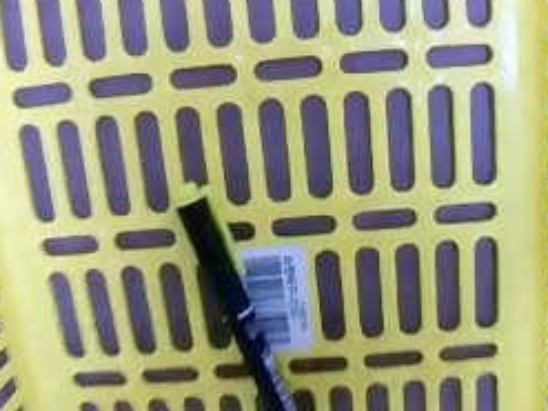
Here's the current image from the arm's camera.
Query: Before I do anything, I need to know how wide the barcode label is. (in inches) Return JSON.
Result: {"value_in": 0.8}
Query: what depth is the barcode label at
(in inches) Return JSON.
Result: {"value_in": 10.9}
